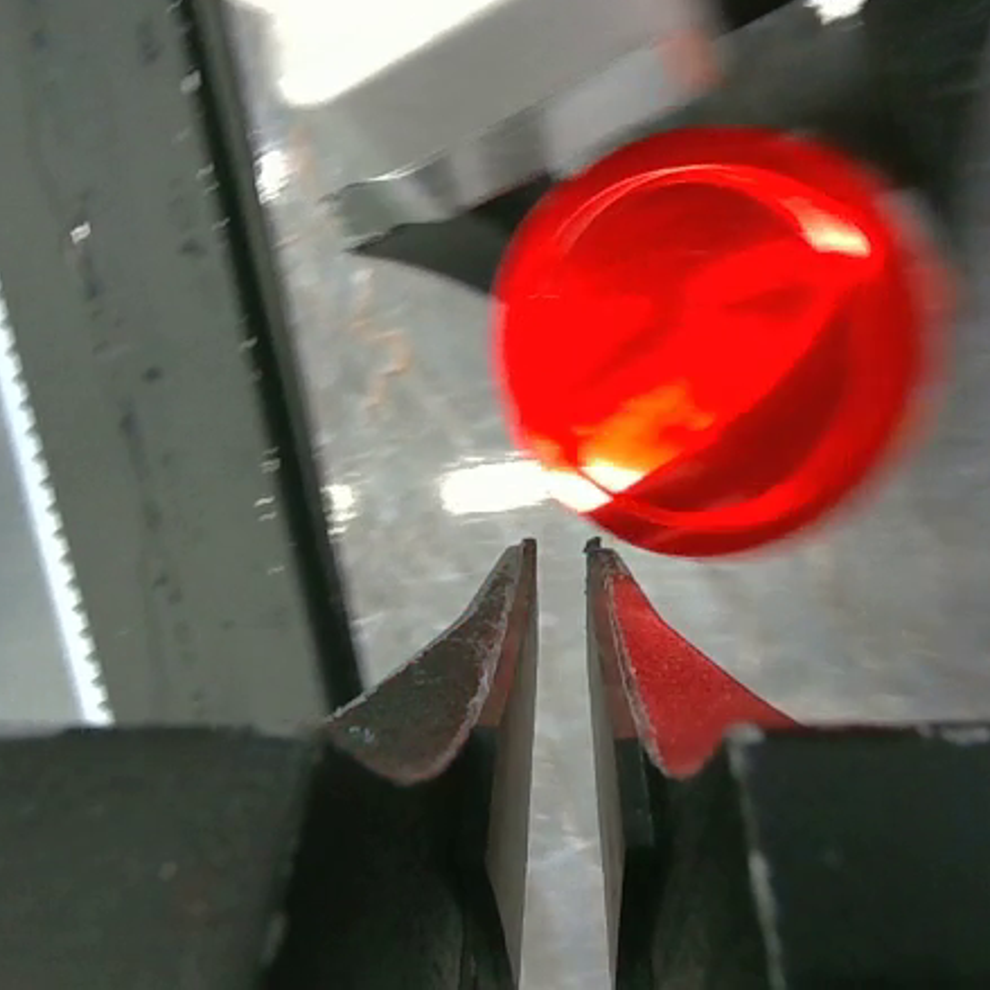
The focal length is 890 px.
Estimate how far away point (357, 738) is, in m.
0.075
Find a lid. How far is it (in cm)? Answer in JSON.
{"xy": [709, 334], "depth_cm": 12.6}
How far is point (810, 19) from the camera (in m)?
0.230
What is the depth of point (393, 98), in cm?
8.6
